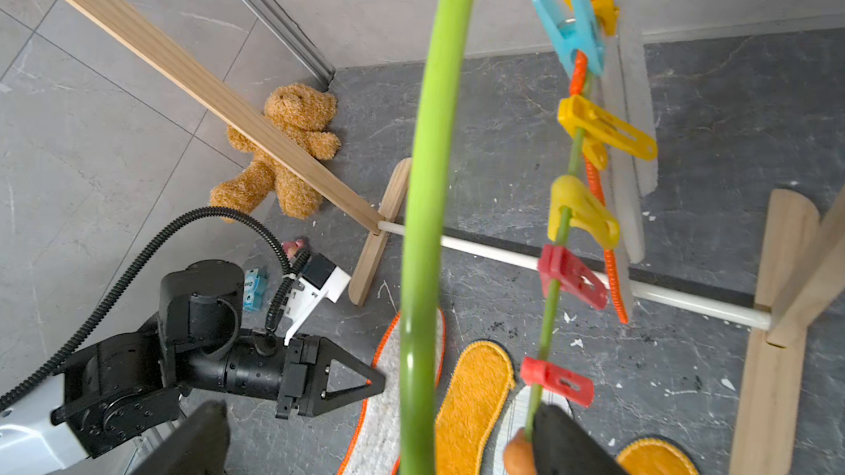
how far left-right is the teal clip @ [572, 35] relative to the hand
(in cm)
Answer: 9.1 to the right
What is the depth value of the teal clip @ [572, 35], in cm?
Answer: 18.8
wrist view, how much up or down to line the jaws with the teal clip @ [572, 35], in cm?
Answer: 7.3 up
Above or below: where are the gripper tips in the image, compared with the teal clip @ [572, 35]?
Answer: below
